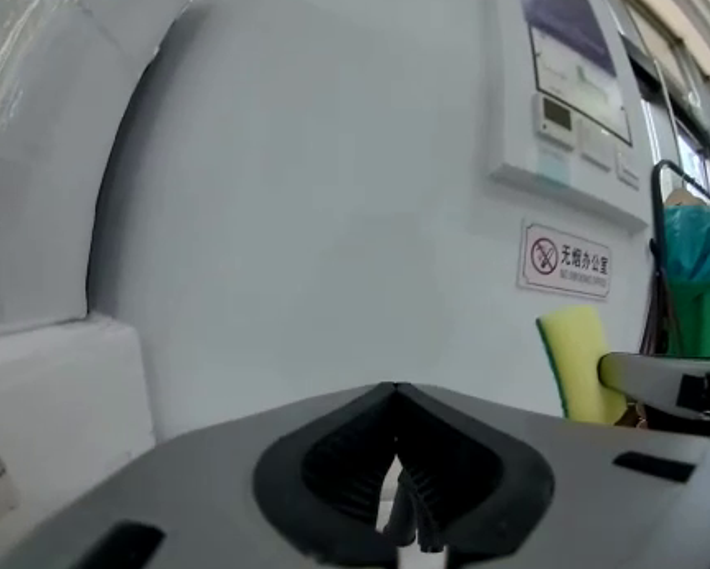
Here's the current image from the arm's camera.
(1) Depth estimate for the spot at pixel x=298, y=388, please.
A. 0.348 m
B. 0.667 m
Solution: A. 0.348 m
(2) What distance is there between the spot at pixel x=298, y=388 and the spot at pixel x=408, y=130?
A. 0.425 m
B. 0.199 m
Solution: A. 0.425 m
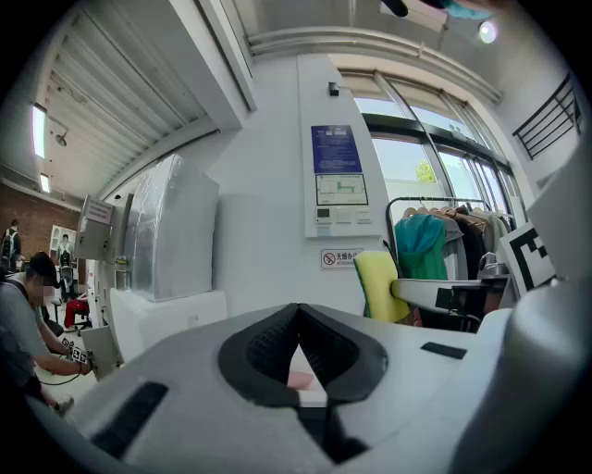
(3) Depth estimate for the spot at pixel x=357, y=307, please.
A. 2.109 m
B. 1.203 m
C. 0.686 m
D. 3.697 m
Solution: C. 0.686 m
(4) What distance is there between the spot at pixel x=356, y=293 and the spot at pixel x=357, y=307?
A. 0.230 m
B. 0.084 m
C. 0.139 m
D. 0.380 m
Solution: B. 0.084 m
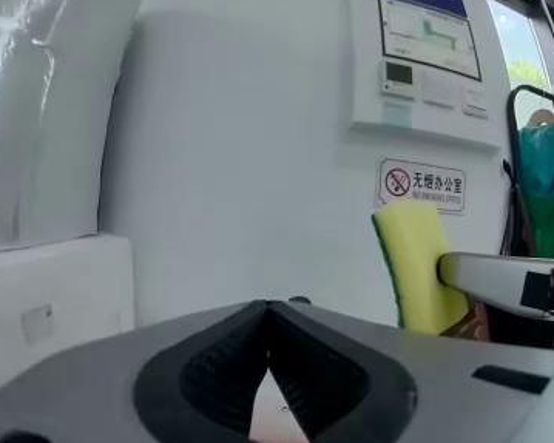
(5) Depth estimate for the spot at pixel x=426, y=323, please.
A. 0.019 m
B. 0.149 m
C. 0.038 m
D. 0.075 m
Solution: B. 0.149 m
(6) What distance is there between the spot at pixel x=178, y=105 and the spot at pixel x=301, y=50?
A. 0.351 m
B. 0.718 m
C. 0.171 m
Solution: A. 0.351 m
